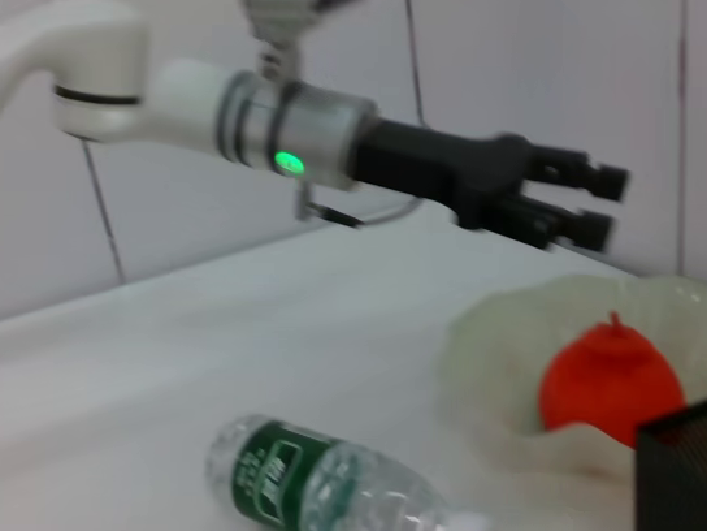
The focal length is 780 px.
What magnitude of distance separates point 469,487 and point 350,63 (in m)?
0.594

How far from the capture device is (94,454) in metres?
0.579

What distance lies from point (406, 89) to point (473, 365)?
51.3 centimetres

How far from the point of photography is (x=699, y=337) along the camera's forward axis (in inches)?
21.53

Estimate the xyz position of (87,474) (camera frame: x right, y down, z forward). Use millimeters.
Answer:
(-187, 146, 557)

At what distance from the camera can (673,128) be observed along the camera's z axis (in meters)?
0.648

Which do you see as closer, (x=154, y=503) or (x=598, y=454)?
(x=598, y=454)

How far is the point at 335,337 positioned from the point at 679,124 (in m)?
0.335

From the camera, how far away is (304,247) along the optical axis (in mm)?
923

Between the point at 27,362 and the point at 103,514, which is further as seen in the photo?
the point at 27,362

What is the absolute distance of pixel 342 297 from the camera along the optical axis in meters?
0.775

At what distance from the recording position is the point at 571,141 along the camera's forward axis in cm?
76.4

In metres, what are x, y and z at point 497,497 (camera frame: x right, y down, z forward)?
(0.084, 0.137, 0.469)

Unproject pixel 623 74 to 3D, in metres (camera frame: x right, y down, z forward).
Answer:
(0.231, -0.163, 0.680)

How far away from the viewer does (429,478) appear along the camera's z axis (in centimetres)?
49.6

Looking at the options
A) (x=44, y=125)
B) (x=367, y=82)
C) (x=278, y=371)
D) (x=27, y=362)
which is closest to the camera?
(x=278, y=371)

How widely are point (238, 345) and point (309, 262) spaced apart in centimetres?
18.9

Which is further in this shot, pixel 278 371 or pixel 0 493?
pixel 278 371

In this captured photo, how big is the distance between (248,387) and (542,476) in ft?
0.836

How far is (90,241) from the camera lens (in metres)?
0.885

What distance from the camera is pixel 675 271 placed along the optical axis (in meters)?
0.695

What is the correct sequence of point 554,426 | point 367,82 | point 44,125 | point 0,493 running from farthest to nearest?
point 367,82 → point 44,125 → point 0,493 → point 554,426

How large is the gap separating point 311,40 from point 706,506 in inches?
28.58
